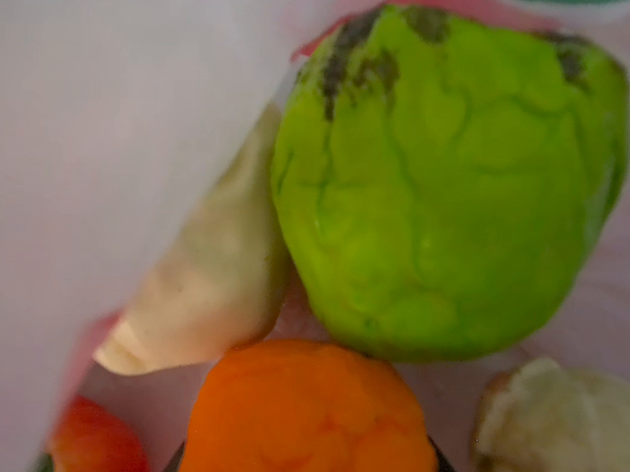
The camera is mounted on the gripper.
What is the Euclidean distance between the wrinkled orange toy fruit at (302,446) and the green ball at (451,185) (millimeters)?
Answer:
About 47 millimeters.
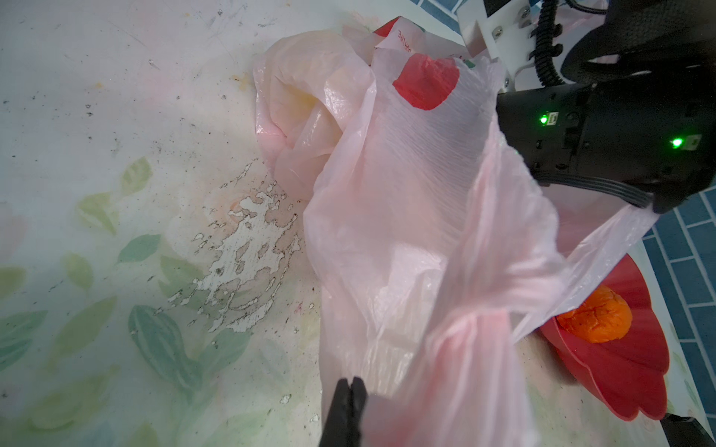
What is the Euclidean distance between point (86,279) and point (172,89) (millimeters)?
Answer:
About 161 millimeters.
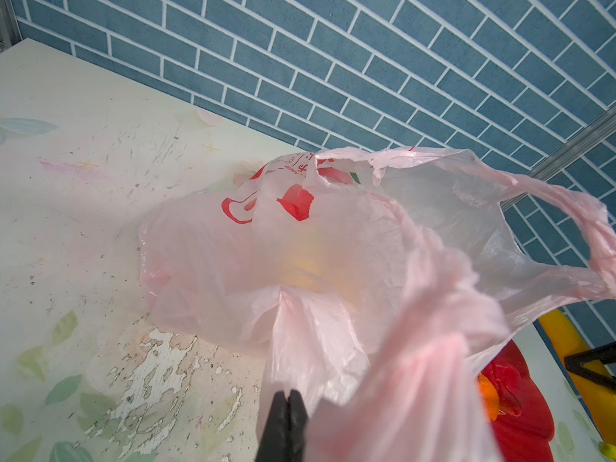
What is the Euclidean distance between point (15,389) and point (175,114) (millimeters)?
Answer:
About 459 millimeters.
